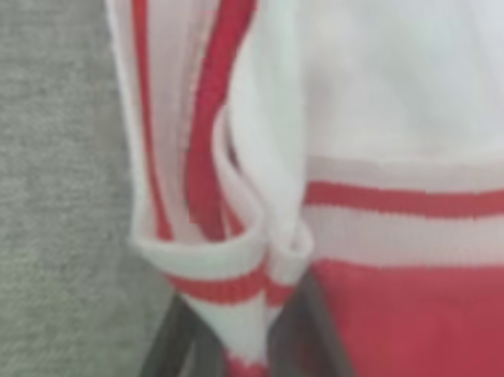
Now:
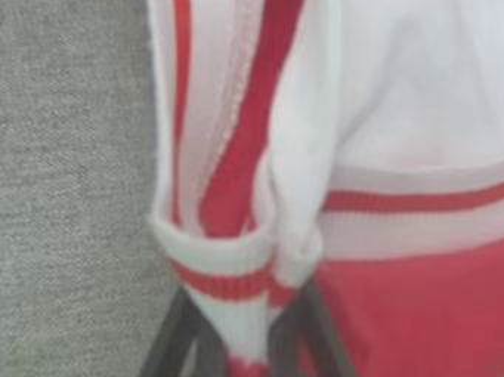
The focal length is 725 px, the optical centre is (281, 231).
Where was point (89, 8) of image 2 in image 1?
out of view
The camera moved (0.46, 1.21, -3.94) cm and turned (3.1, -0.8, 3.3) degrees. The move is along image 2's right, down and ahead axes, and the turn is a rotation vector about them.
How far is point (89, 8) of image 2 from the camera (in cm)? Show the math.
In image 1: out of view, so can't triangulate
Estimated depth ≈ 16.5 cm
